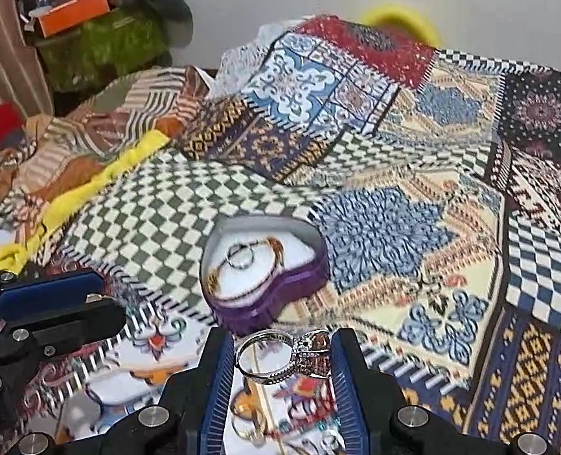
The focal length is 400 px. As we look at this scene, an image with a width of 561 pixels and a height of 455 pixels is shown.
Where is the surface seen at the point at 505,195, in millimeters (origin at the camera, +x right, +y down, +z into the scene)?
(238, -36, 376)

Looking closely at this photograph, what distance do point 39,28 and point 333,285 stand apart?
1692mm

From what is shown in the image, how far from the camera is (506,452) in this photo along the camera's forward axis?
6.4 cm

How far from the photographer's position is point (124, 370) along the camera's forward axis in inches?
10.59

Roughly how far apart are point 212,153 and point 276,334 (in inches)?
12.11

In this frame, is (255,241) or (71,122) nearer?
(255,241)

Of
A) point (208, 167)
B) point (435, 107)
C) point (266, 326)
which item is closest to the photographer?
point (266, 326)

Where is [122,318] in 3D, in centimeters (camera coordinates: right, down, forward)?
(-6.7, 3.8, 15.6)

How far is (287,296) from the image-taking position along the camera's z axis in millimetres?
298

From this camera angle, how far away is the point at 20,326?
128 millimetres

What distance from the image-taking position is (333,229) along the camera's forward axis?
0.35m

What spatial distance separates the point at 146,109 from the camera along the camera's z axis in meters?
1.05

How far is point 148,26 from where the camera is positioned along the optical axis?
5.036ft

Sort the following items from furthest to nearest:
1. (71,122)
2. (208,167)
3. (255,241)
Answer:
(71,122)
(208,167)
(255,241)

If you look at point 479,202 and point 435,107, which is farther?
point 435,107

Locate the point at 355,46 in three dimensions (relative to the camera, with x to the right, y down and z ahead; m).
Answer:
(0.134, -0.325, 0.661)

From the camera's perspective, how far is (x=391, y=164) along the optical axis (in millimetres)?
441

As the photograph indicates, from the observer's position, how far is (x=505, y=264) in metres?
0.27

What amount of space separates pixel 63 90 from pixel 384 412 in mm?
1952

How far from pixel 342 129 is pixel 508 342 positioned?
387 mm

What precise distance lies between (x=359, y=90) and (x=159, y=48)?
4.578ft

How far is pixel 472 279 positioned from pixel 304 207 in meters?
0.17

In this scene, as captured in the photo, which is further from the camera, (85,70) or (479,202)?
(85,70)
